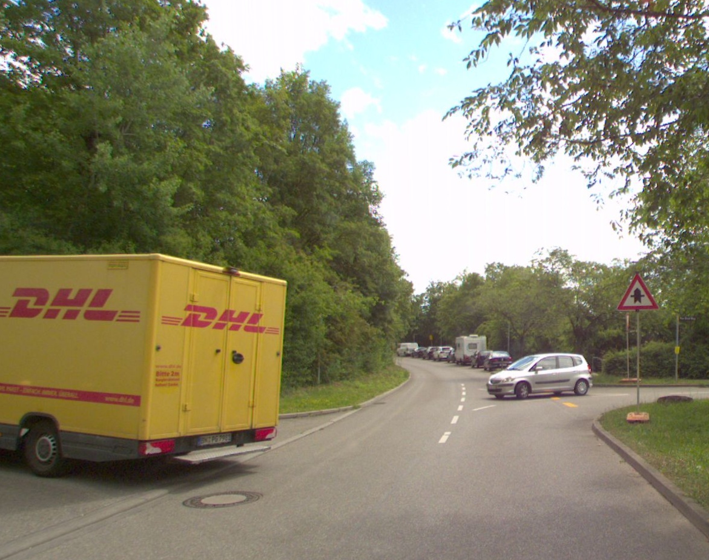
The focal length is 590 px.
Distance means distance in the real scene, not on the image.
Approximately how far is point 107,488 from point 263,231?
1386cm

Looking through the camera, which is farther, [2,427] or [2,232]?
[2,232]

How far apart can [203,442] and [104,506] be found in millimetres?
1271

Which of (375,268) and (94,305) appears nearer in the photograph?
(94,305)

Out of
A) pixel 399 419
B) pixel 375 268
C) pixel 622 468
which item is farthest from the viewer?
pixel 375 268

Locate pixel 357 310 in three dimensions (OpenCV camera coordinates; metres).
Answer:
(0.32, 1.19, 24.03)

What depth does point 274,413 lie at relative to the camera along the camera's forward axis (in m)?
8.73

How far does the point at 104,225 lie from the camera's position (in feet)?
55.1

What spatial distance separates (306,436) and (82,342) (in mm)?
4576

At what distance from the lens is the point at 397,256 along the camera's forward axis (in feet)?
110

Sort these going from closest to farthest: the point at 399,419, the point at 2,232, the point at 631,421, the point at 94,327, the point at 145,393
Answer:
the point at 145,393 < the point at 94,327 < the point at 631,421 < the point at 399,419 < the point at 2,232

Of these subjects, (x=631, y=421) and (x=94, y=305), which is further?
(x=631, y=421)

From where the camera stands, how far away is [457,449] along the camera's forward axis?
918cm

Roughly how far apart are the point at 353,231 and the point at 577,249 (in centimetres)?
978

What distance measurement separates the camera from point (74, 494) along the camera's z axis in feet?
24.2

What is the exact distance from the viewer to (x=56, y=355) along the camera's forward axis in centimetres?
843

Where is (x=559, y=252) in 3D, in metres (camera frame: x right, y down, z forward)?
(9.21, -1.38, 25.58)

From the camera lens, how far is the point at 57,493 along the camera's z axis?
7476mm

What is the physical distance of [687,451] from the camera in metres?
6.92

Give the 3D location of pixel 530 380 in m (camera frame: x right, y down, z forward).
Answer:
(5.79, 3.22, 18.58)

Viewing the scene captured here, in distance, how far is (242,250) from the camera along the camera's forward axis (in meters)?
19.5

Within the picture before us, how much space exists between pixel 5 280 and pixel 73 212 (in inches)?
390

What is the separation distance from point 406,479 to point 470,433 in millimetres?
4108
